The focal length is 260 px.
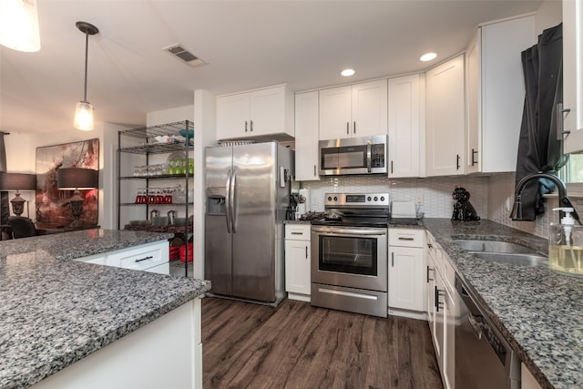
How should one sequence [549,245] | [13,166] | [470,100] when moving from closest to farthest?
[549,245]
[470,100]
[13,166]

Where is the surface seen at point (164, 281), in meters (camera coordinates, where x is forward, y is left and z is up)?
(0.94, 0.46, -0.31)

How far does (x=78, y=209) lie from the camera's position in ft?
13.6

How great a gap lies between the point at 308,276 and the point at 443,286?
1.45 meters

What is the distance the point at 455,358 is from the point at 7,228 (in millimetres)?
6379

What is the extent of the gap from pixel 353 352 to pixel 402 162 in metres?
1.82

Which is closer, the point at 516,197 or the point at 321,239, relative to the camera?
the point at 516,197

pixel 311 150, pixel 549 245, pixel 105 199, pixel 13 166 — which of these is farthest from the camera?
pixel 13 166

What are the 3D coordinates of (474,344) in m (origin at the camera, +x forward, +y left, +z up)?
(0.95, -0.67, -0.55)

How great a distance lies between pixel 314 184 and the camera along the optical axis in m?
3.32

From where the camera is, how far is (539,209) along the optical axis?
159cm

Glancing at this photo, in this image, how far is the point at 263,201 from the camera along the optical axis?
2.70m

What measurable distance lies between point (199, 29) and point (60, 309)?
6.35 ft

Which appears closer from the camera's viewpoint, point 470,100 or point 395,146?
point 470,100

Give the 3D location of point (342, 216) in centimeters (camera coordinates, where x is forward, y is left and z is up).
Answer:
(287, -56, -24)

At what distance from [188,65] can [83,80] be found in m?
1.27

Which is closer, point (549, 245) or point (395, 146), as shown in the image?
point (549, 245)

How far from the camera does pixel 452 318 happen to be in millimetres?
1274

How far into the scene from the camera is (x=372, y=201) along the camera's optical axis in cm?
294

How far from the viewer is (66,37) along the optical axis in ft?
6.48

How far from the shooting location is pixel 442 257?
1.57m

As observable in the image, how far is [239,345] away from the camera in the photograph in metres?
2.01

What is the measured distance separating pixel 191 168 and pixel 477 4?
309 cm
